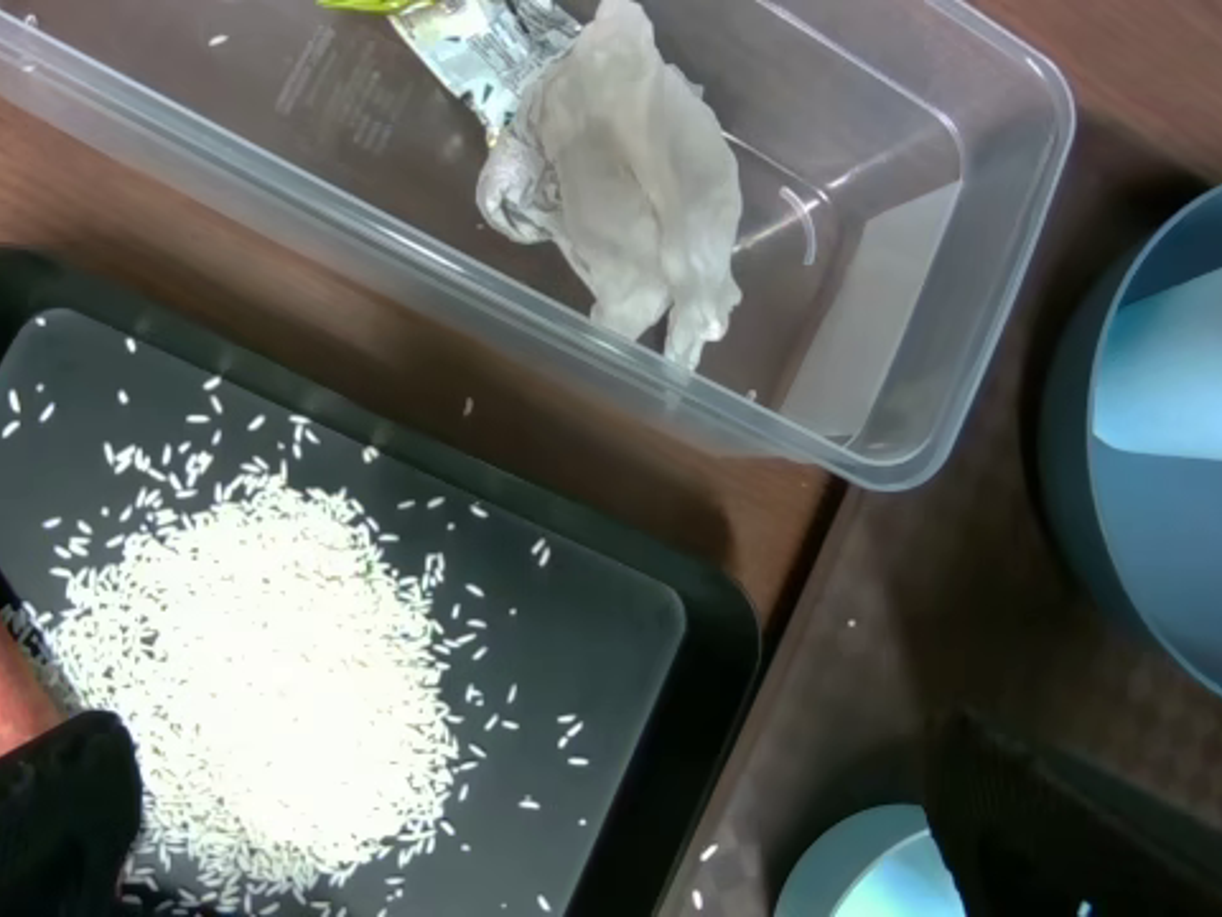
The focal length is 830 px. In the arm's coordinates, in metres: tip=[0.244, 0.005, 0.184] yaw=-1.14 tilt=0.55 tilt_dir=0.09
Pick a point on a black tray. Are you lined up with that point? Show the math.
Black tray: pixel (627, 648)
Spot straight below the gripper: (407, 587)
Offset right in the image: about 0.079 m
Offset up in the image: about -0.022 m
Image right, in the arm's axes = (cos(yaw), sin(yaw)) = (cos(-1.14), sin(-1.14)) = (0.418, -0.909)
Image up, in the arm's axes = (-sin(yaw), cos(yaw)) = (0.909, 0.418)
Move = offset right * image right + offset up * image up = 0.079 * (0.418, -0.909) + (-0.022) * (0.909, 0.418) = (0.013, -0.081) m
Target = tip + move = (0.244, 0.005) + (0.013, -0.081) = (0.257, -0.076) m
Length of the move = sqrt(0.013^2 + (-0.081)^2) = 0.082 m
Lined up (within 0.02 m)? 0.082 >= 0.02, so no
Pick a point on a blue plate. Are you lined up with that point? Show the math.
Blue plate: pixel (1141, 508)
Spot straight below the gripper: (407, 587)
Offset right in the image: about 0.297 m
Offset up in the image: about 0.030 m
Image right, in the arm's axes = (cos(yaw), sin(yaw)) = (cos(-1.14), sin(-1.14)) = (0.418, -0.909)
Image up, in the arm's axes = (-sin(yaw), cos(yaw)) = (0.909, 0.418)
Move = offset right * image right + offset up * image up = 0.297 * (0.418, -0.909) + 0.030 * (0.909, 0.418) = (0.151, -0.257) m
Target = tip + move = (0.244, 0.005) + (0.151, -0.257) = (0.395, -0.252) m
Length of the move = sqrt(0.151^2 + (-0.257)^2) = 0.298 m
Lined up (within 0.02 m)? 0.298 >= 0.02, so no
